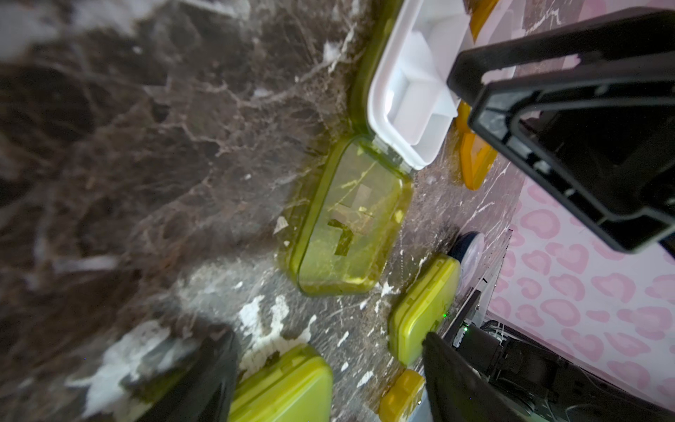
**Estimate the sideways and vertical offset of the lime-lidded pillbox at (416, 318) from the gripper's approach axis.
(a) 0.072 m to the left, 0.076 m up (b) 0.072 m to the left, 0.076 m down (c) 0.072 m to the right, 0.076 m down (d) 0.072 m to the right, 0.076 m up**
(c)

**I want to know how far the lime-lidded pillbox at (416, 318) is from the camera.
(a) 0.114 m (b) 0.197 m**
(b)

